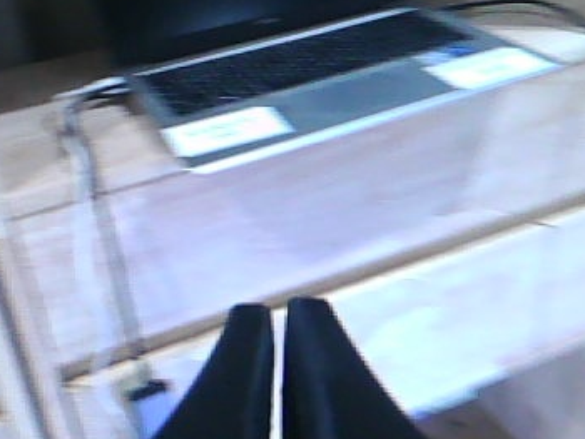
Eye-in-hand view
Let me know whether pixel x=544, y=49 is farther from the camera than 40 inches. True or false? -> False
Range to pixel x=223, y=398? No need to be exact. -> It's about 4 inches away.
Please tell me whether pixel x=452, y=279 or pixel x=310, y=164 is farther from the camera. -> Farther: pixel x=452, y=279
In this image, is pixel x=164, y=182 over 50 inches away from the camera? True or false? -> False
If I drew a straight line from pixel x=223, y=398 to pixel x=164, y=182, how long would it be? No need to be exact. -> Straight line: 21 inches.
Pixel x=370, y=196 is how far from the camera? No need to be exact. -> Estimated at 28 inches.
